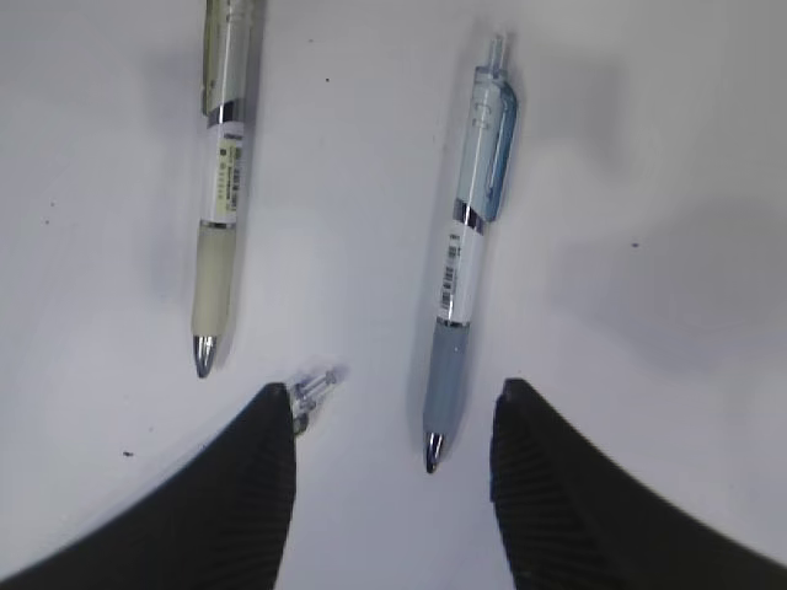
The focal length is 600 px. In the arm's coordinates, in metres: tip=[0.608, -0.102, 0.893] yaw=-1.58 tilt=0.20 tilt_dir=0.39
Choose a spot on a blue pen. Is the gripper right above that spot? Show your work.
Blue pen: at (465, 252)
Going straight down, the gripper lands at: (405, 280)
Gap right in the picture ≈ 0.020 m
Gap up in the picture ≈ 0.012 m
Picture right, in the arm's axes = (cos(yaw), sin(yaw)) = (cos(-1.58), sin(-1.58)) = (-0.009, -1.000)
Picture up, in the arm's axes = (-sin(yaw), cos(yaw)) = (1.000, -0.009)
Move = gap right × picture right + gap up × picture up = 0.020 × (-0.009, -1.000) + 0.012 × (1.000, -0.009) = (0.012, -0.020) m
Target = tip + move = (0.608, -0.102) + (0.012, -0.020) = (0.620, -0.122) m
Distance to move = √(0.012² + (-0.020)²) = 0.023 m
Lined up (within 0.02 m)? 0.023 ≥ 0.02, so no
